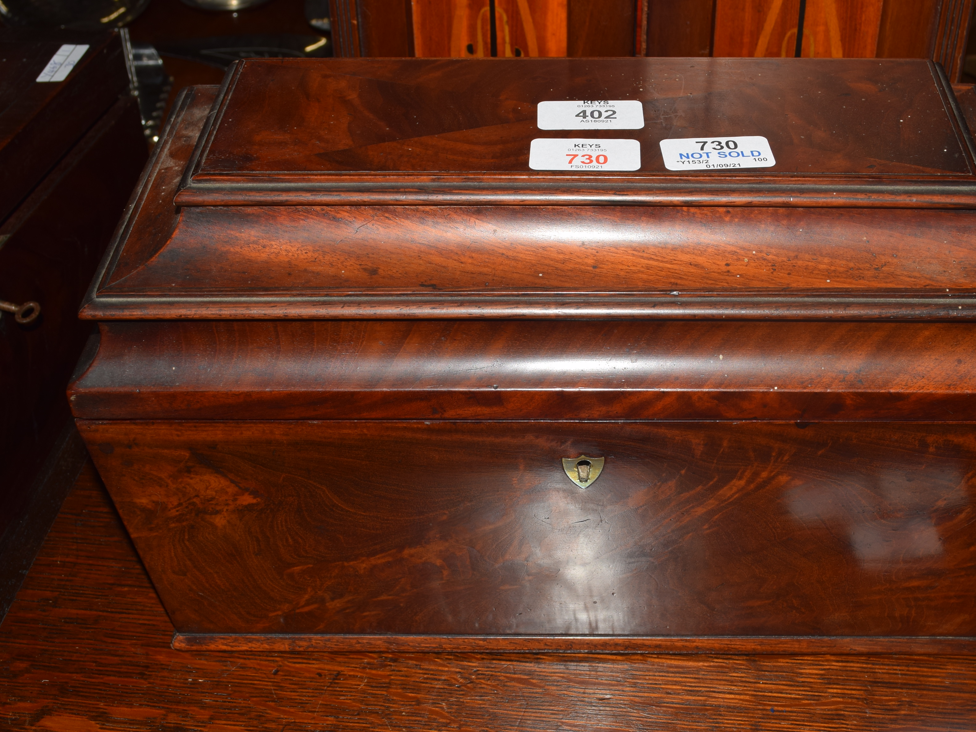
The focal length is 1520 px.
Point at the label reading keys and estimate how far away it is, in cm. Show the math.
Position in the image: (716, 152)
Edges: (662, 154), (771, 152)
Size in the image = sqrt((771 - 662)^2 + (154 - 152)^2) = 109 px
Physical size ≈ 3.8 cm
Distance from the camera = focal length * physical size / size in the image = 1520 * 3.8 / 109 = 53.0 cm
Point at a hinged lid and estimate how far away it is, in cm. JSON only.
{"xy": [584, 233], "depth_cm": 50.9}
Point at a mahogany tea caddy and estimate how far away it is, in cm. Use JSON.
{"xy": [583, 365], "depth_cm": 49.7}
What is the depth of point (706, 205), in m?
0.511
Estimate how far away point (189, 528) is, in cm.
53.5
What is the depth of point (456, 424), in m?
0.505
